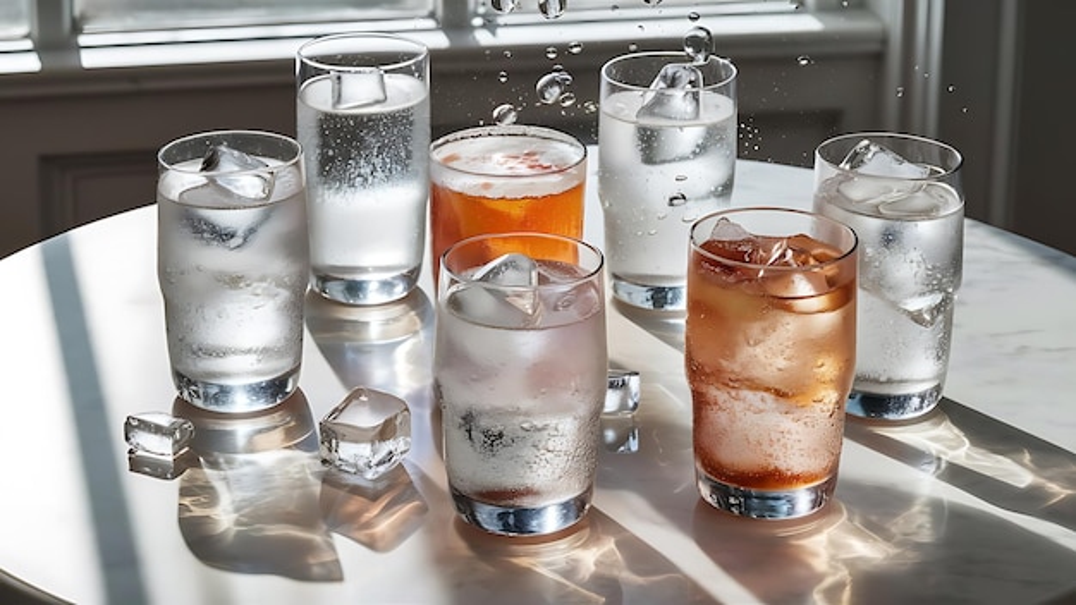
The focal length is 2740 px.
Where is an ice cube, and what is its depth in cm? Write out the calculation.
Location: (366, 433)
Opposite edges: (322, 461), (406, 408)
Span in the image = sqrt((406 - 322)**2 + (461 - 408)**2) = 99 px
Actual span ~ 4.5 cm
Depth = focal length * actual span / span in the image = 2740 * 4.5 / 99 = 124.5 cm
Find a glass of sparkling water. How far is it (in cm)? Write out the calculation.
Location: (519, 377)
Opposite edges: (519, 232), (519, 531)
Span in the image = 531 - 232 = 299 px
Actual span ~ 12.6 cm
Depth = focal length * actual span / span in the image = 2740 * 12.6 / 299 = 115.5 cm
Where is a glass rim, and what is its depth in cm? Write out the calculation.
Location: (776, 212)
Opposite edges: (691, 234), (858, 244)
Span in the image = sqrt((858 - 691)**2 + (244 - 234)**2) = 167 px
Actual span ~ 7.1 cm
Depth = focal length * actual span / span in the image = 2740 * 7.1 / 167 = 116.5 cm
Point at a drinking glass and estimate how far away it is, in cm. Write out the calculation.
Location: (770, 356)
Opposite edges: (767, 518), (770, 208)
Span in the image = sqrt((770 - 767)**2 + (518 - 208)**2) = 310 px
Actual span ~ 13.3 cm
Depth = focal length * actual span / span in the image = 2740 * 13.3 / 310 = 117.6 cm
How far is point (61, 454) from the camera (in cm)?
125.1
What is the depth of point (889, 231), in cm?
126.6
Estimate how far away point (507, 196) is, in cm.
132.2
